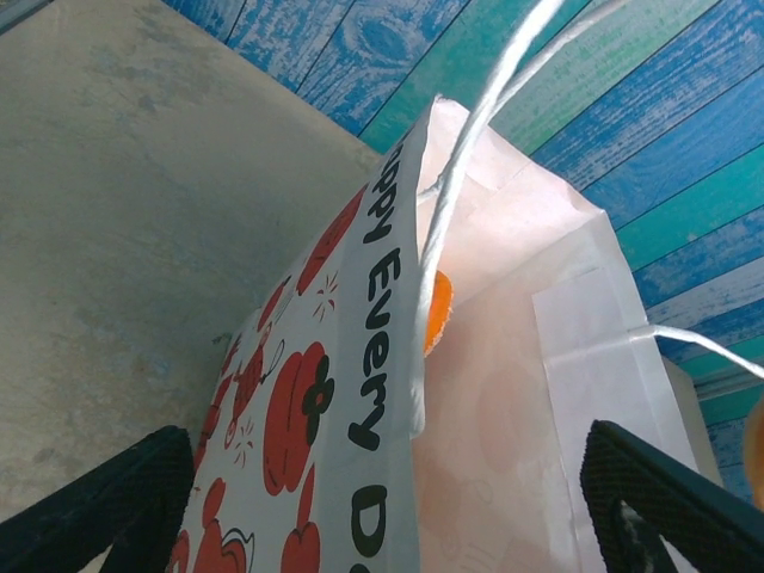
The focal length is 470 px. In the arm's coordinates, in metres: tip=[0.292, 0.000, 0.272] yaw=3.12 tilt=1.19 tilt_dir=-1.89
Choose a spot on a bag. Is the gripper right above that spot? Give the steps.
Bag: pixel (314, 482)
Going straight down, the gripper lands at: (123, 557)
Gap right in the picture ≈ 0.012 m
Gap up in the picture ≈ 0.005 m
Picture right, in the arm's axes = (cos(yaw), sin(yaw)) = (cos(3.12), sin(3.12)) = (-1.000, 0.022)
Picture up, in the arm's axes = (-sin(yaw), cos(yaw)) = (-0.022, -1.000)
Move = gap right × picture right + gap up × picture up = 0.012 × (-1.000, 0.022) + 0.005 × (-0.022, -1.000) = (-0.012, -0.005) m
New position = tip + move = (0.292, 0.000) + (-0.012, -0.005) = (0.280, -0.005) m
Distance to move = √((-0.012)² + (-0.005)²) = 0.013 m
Lined up (within 0.02 m)? 0.013 < 0.02, so yes
